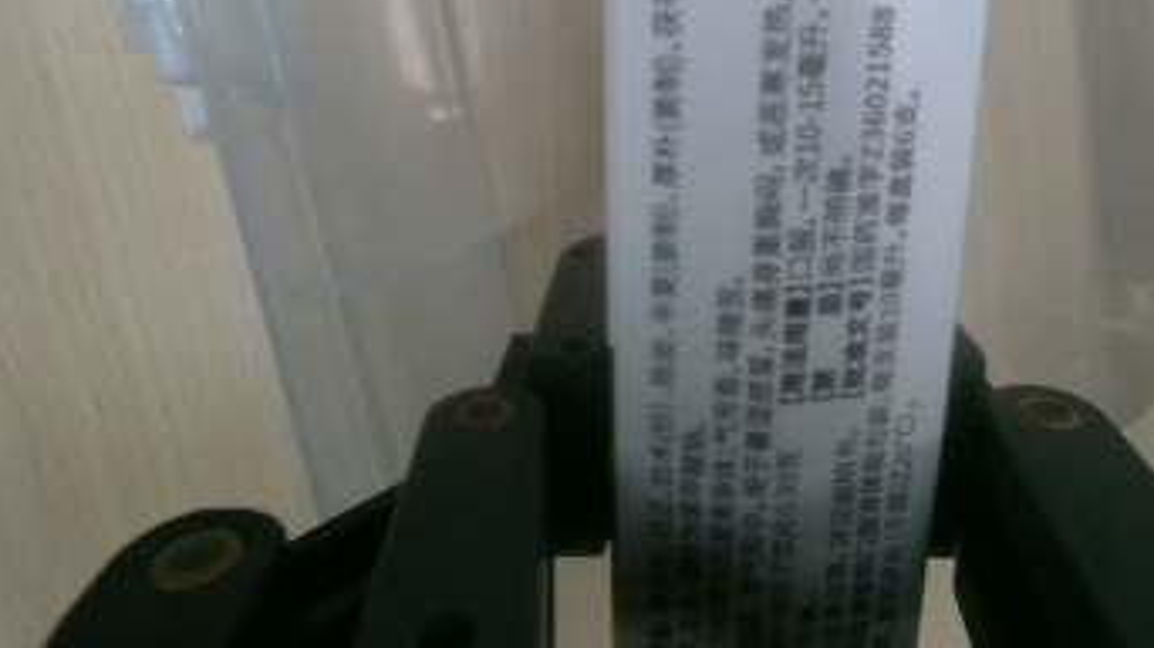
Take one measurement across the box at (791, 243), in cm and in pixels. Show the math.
Real span: about 3.2 cm
Endpoints: (609, 243), (963, 243)
Apparent span = 963 - 609 = 354 px
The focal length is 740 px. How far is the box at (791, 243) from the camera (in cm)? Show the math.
Distance from the camera = focal length * real span / apparent span = 740 * 3.2 / 354 = 6.7 cm
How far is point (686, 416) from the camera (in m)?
0.07
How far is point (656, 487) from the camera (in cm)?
7.0
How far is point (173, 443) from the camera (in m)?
0.21
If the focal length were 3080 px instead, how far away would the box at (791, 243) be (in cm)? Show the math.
Distance from the camera = focal length * real span / apparent span = 3080 * 3.2 / 354 = 27.8 cm
